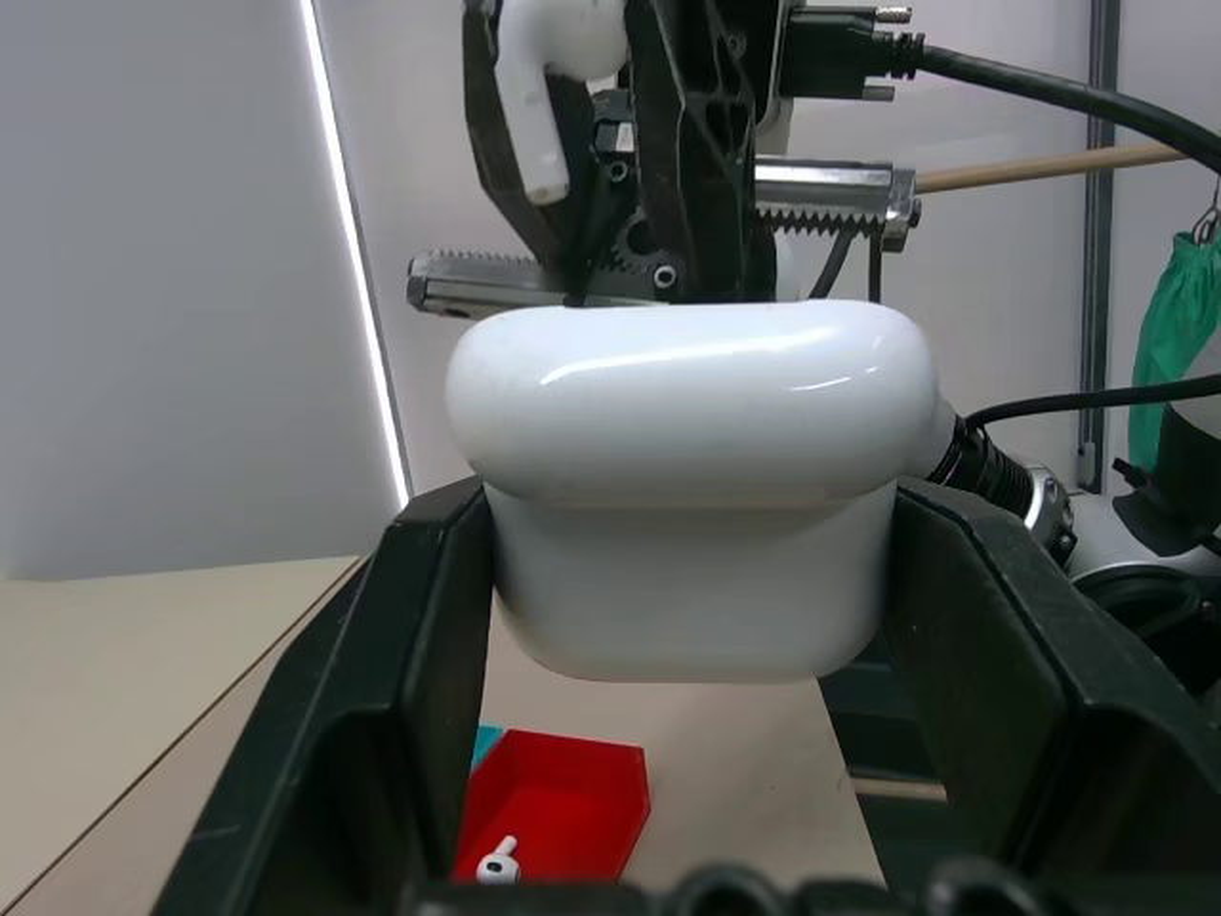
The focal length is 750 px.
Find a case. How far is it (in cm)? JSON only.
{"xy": [687, 497], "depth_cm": 7.9}
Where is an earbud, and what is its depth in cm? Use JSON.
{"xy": [544, 98], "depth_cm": 11.8}
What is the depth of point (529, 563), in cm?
9.2
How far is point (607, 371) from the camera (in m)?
0.075
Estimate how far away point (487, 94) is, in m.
0.118
